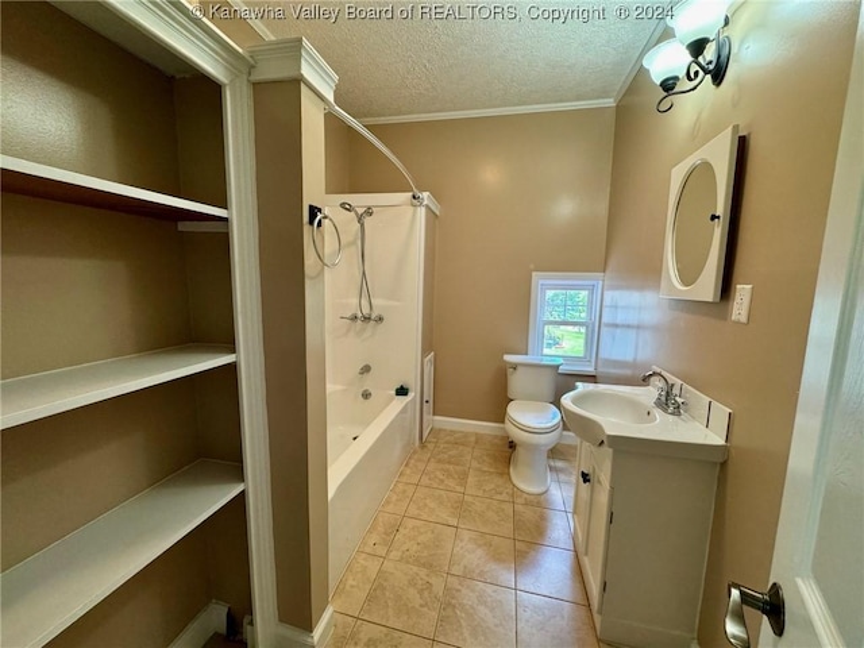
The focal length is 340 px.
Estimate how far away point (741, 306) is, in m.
1.10
